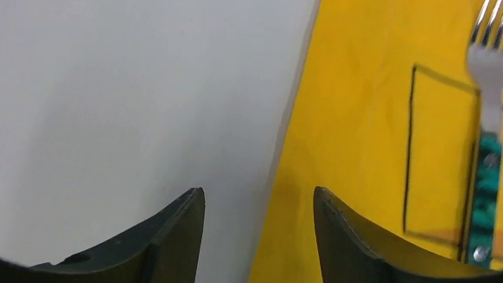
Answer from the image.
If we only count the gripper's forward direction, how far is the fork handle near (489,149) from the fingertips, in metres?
Roughly 0.033 m
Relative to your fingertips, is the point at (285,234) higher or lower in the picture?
Lower
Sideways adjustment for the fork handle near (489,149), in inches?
Right: 4.7 in
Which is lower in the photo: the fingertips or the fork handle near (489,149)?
The fingertips
